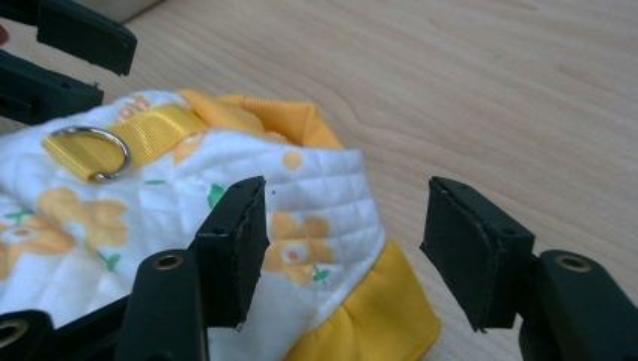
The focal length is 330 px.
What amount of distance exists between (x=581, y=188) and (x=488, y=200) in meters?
0.11

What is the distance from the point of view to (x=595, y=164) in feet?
0.53

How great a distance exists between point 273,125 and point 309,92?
6.3 cm

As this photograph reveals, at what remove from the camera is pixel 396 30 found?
0.771ft

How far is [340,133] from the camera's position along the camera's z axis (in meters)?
0.19

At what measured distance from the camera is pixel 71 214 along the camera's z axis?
9.0 centimetres

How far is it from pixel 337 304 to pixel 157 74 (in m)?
0.21

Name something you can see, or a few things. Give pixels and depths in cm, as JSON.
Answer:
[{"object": "yellow hem", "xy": [376, 324], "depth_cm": 11.6}, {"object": "yellow strap", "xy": [143, 131], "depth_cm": 12.4}]

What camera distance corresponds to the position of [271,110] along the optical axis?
0.16 meters

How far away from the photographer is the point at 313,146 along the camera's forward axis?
0.15 metres

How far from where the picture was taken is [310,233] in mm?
118

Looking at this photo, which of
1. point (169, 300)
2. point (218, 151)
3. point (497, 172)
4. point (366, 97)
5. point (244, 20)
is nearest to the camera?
point (169, 300)

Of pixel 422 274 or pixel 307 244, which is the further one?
pixel 422 274

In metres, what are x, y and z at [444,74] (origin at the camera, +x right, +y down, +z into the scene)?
(0.080, -0.067, 0.206)

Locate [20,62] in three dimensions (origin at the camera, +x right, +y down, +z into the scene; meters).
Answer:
(-0.106, -0.042, 0.116)

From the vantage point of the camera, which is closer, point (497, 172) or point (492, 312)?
point (492, 312)

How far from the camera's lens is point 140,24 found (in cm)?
27.5
